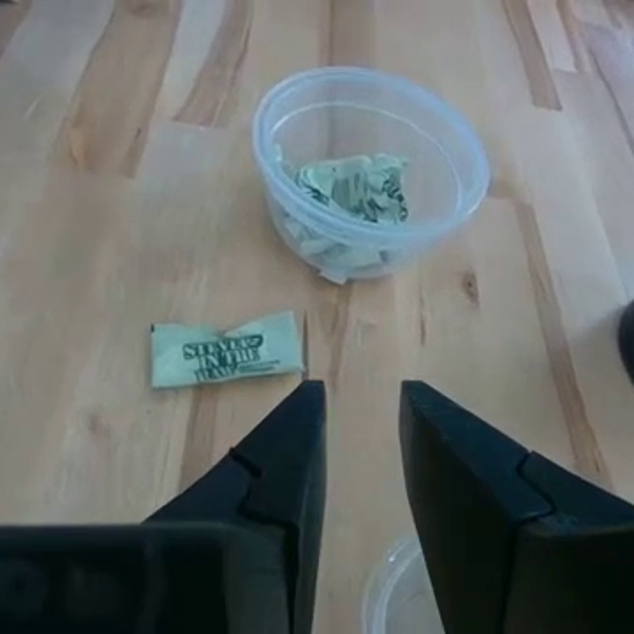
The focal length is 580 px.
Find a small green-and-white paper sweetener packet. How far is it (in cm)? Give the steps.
Pixel: (201, 353)
Endpoints: (151, 357), (300, 343)
Size in the image = √((300 - 151)² + (357 - 343)²) = 150 px
Real size ≈ 6.1 cm
Distance from the camera = focal length · real size / size in the image = 580 · 6.1 / 150 = 23.6 cm
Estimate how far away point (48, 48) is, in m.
0.321
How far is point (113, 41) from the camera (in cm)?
33.6
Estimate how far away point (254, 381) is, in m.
0.236
